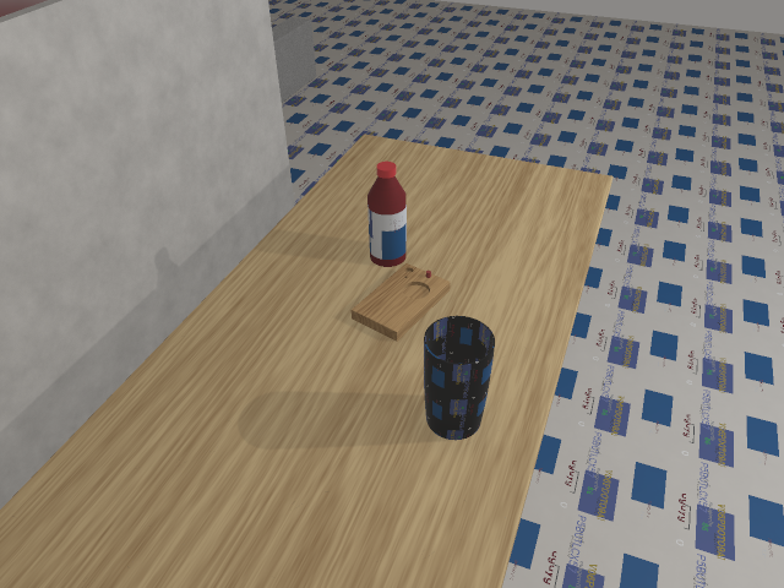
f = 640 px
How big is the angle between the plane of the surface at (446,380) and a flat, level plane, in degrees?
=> 89
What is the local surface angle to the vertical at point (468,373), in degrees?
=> 0
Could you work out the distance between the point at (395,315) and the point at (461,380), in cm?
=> 25
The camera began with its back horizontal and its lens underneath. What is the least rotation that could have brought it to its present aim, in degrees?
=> 50
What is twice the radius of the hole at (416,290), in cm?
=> 4
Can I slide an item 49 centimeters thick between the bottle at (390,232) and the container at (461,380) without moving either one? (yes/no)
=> no
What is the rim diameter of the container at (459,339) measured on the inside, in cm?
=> 8
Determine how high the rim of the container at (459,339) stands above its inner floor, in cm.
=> 14
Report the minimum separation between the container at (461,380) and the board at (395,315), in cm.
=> 12
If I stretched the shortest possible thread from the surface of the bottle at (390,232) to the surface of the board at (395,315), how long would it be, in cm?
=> 2
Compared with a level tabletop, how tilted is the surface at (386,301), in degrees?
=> 0
